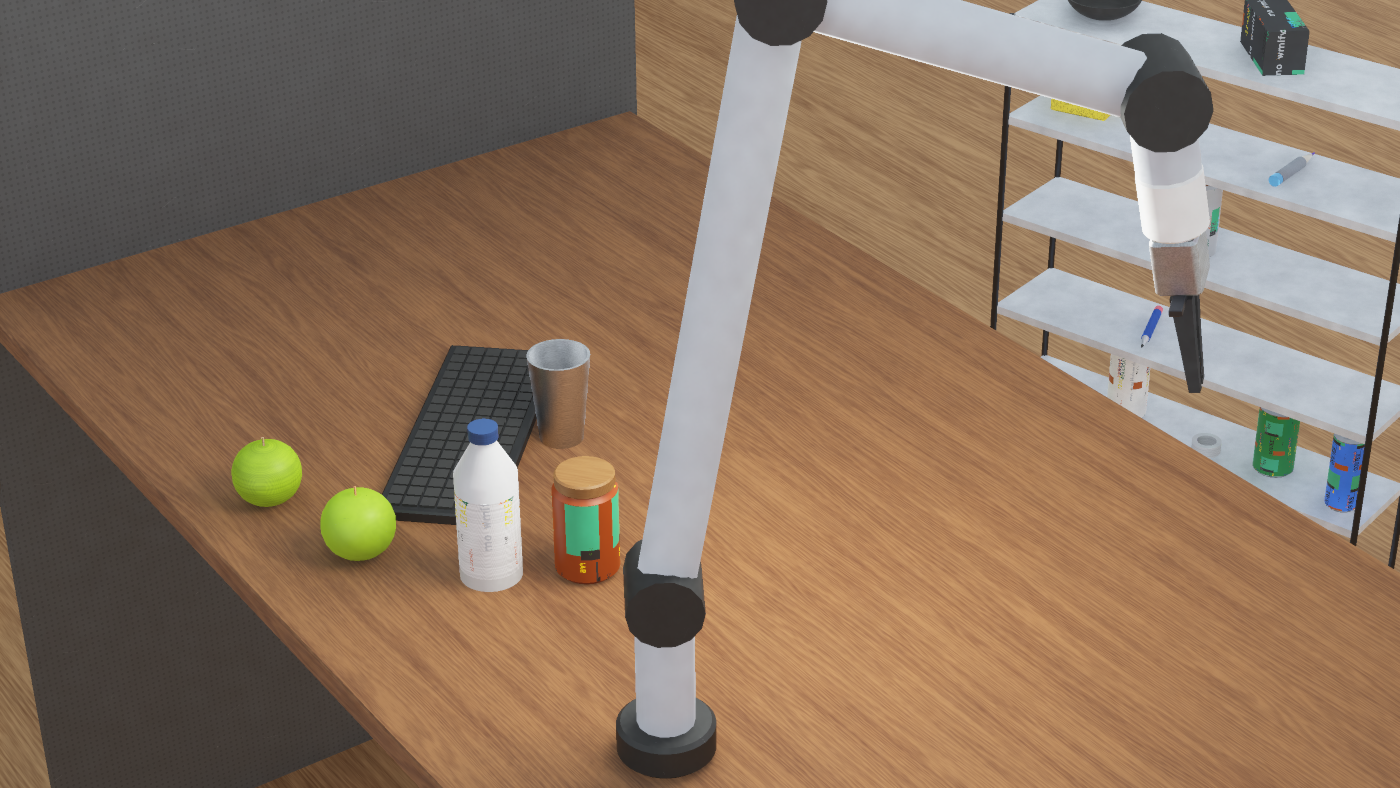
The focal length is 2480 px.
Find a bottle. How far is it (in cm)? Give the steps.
Location: (487, 512)
Edge pixels: (455, 507), (518, 503)
Size in pixels = sqrt((518 - 455)^2 + (507 - 503)^2) = 63 px
Actual size ≈ 6.3 cm
Distance from the camera = focal length * actual size / size in pixels = 2480 * 6.3 / 63 = 248.0 cm
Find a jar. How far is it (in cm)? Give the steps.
Location: (585, 520)
Edge pixels: (583, 456), (588, 583)
Size in pixels = sqrt((588 - 583)^2 + (583 - 456)^2) = 127 px
Actual size ≈ 13.0 cm
Distance from the camera = focal length * actual size / size in pixels = 2480 * 13.0 / 127 = 253.9 cm
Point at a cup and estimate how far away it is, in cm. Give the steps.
Location: (559, 390)
Edge pixels: (558, 339), (558, 448)
Size in pixels = 448 - 339 = 109 px
Actual size ≈ 12.1 cm
Distance from the camera = focal length * actual size / size in pixels = 2480 * 12.1 / 109 = 275.3 cm
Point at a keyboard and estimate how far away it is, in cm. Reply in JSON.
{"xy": [446, 420], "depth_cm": 277.7}
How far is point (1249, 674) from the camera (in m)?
2.39
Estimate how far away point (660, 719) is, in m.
2.25
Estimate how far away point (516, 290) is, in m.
3.08
